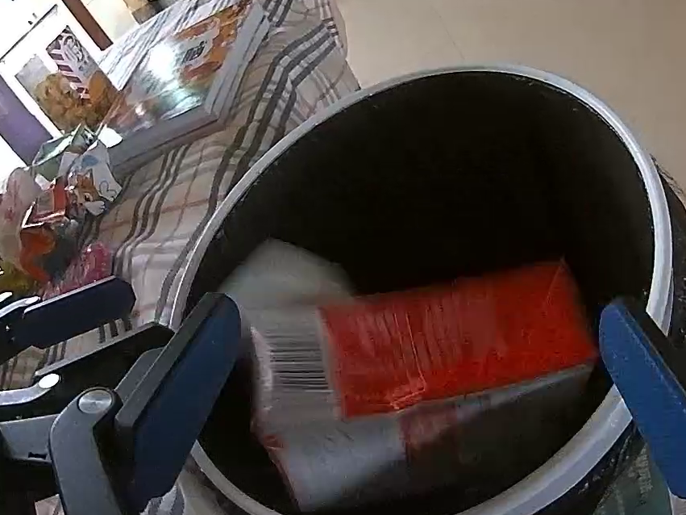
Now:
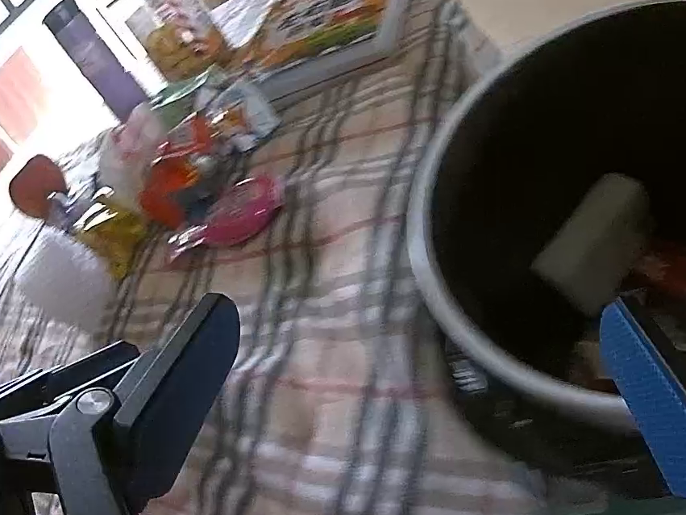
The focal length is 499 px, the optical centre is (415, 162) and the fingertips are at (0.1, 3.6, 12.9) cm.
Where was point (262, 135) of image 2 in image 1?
[109, 200]
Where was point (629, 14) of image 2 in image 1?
[416, 84]
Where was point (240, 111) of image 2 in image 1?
[90, 179]
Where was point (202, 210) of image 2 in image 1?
[61, 273]
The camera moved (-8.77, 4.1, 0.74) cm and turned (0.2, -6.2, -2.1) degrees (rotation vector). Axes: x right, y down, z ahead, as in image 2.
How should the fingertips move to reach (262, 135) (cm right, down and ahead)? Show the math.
Same point in image 1: (109, 200)
Lens distortion: too large to triangulate
Estimated depth ≈ 34.3 cm
Right of the camera ≈ -10.9 cm
Down from the camera ≈ -1.9 cm
Offset = (right, down, depth) - fingertips = (-10.9, -1.9, 34.3) - (0.1, 3.6, 12.9) = (-11.0, -5.5, 21.4) cm
Between the fingers? no
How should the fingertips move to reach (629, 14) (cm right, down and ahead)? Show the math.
Same point in image 1: (416, 84)
Lens distortion: too large to triangulate
Estimated depth ≈ 23.0 cm
Right of the camera ≈ 11.0 cm
Down from the camera ≈ -7.5 cm
Offset = (right, down, depth) - fingertips = (11.0, -7.5, 23.0) - (0.1, 3.6, 12.9) = (10.9, -11.1, 10.1) cm
Between the fingers? no
